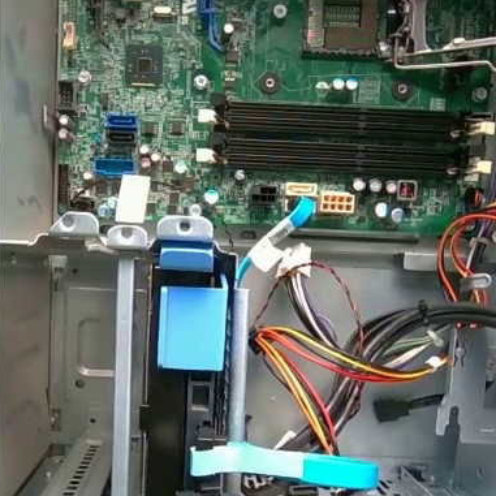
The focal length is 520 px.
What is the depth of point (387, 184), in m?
0.283
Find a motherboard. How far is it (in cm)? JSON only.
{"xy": [254, 104], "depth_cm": 28.4}
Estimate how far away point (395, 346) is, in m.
0.296
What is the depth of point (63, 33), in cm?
28.6
